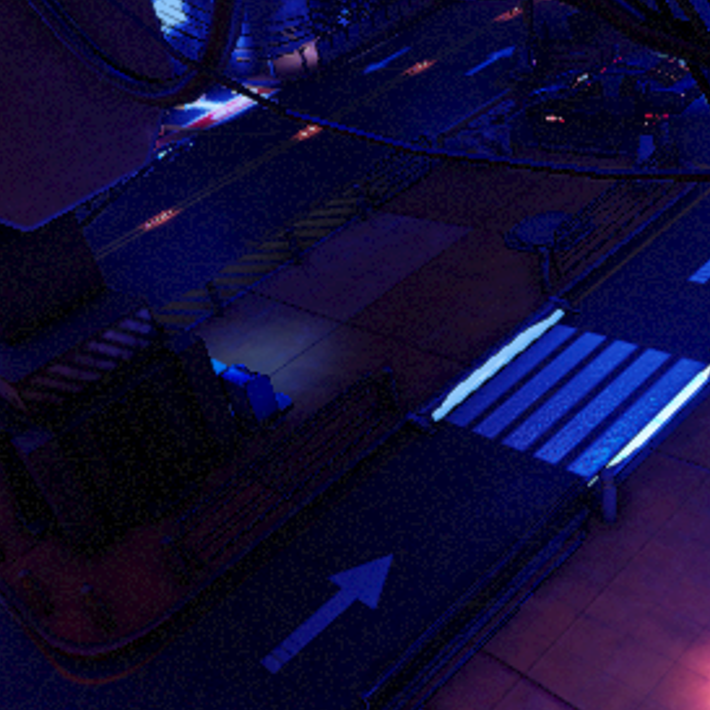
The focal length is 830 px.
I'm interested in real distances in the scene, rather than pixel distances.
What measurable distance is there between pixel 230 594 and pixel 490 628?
4572 mm

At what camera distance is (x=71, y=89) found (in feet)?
29.8

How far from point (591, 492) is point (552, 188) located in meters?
12.9

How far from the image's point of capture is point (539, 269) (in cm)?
1947

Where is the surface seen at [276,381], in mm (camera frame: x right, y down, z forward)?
(-1857, 670, 19085)

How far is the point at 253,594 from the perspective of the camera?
14.0 m

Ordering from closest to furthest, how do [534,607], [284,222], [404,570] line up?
[534,607], [404,570], [284,222]

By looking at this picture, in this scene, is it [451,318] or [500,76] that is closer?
[451,318]

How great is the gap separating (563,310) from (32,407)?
37.6ft

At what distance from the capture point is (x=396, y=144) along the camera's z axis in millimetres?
4579

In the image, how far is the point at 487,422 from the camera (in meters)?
16.6

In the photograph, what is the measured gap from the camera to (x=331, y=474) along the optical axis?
628 inches

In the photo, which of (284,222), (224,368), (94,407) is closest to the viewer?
(94,407)

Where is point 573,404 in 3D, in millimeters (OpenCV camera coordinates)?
(4124, 1044, 16560)

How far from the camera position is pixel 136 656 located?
13.3 meters

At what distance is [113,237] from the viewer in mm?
29299

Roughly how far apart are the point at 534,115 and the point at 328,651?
2049cm

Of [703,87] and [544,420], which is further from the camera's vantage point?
[544,420]

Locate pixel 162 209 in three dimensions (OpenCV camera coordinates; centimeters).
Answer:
(-711, -516, 3045)

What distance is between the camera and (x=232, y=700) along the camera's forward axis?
1225 cm

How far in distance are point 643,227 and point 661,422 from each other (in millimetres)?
7301

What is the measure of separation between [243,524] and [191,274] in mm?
11858

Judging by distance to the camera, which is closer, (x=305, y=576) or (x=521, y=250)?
(x=305, y=576)
